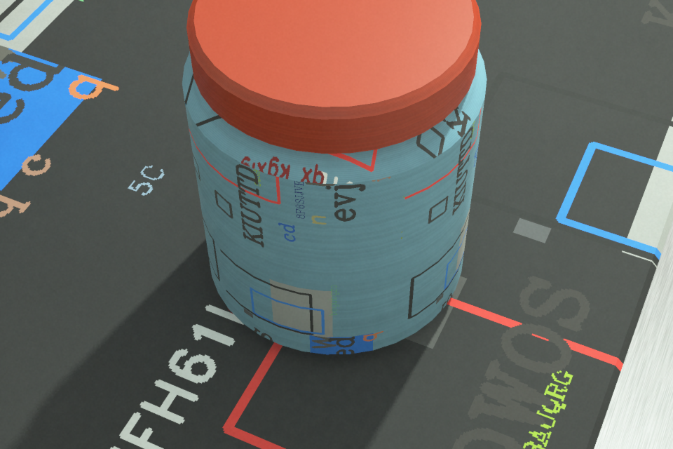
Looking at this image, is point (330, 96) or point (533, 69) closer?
point (330, 96)

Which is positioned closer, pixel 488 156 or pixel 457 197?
pixel 457 197

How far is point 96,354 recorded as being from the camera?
31.4cm

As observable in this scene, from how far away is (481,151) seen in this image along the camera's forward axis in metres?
0.368

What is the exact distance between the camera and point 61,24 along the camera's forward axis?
0.414 meters

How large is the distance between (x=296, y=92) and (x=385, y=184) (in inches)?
1.24

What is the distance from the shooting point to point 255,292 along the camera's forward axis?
0.969ft

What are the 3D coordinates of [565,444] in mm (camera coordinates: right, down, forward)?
(63, 61, 294)

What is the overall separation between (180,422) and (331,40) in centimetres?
11.7

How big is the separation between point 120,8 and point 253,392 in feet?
0.613

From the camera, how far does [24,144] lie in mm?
371

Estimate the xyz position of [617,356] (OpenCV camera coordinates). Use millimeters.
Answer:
(83, 39, 313)

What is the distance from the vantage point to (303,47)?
0.253m

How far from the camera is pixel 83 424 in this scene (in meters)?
0.299

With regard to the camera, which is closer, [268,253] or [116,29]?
[268,253]

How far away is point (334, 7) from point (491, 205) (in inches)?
4.45

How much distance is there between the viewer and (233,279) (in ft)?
0.987
